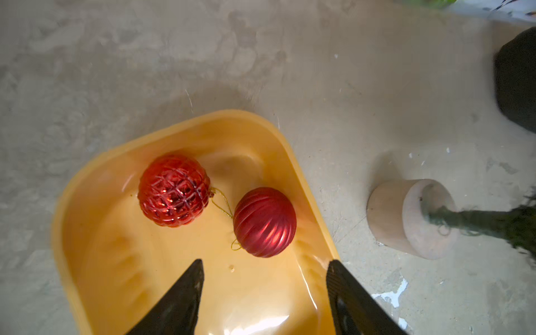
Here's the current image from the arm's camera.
- If this photo were printed and then turned round through a half circle, which side would the tray near (121, 258) be on, right or left?
- Right.
- If this photo were cropped to just its right half, would most of the red lattice bauble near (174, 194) survive the crop?
- No.
- Sliding the camera sideways to centre the red lattice bauble, which way should it move, right or left?
- Left.
